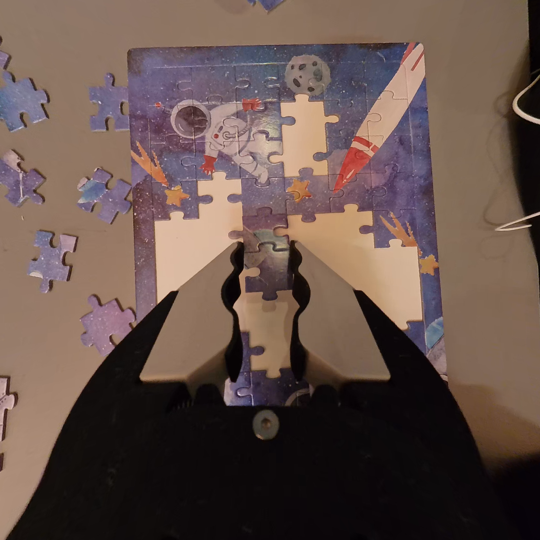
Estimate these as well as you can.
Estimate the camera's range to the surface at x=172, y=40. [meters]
Somewhere near 0.164 m.
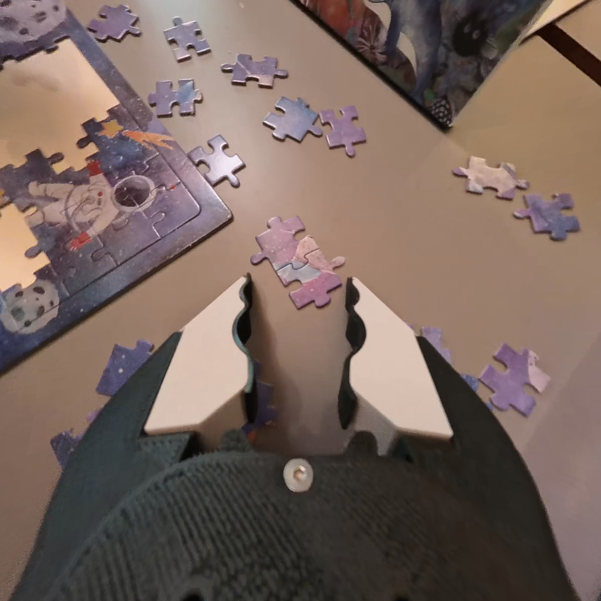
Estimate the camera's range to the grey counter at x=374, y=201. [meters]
Somewhere near 0.169 m.
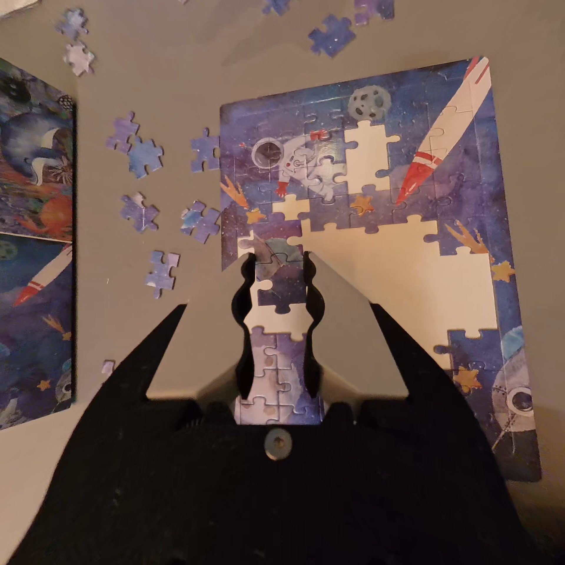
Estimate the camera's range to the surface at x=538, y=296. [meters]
Somewhere near 0.162 m.
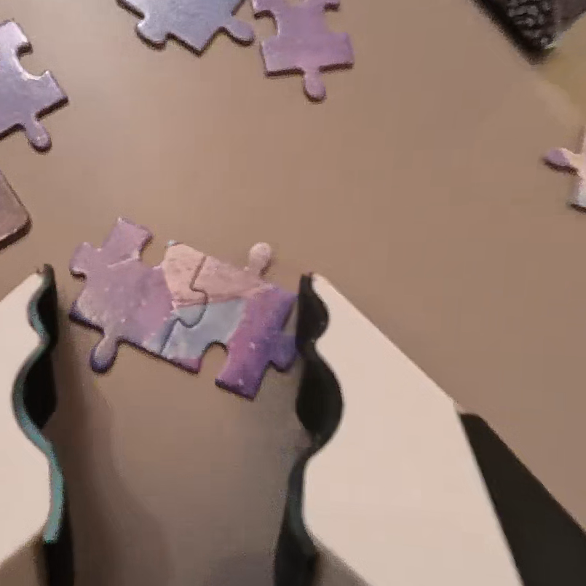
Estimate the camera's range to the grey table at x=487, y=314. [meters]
Somewhere near 0.178 m.
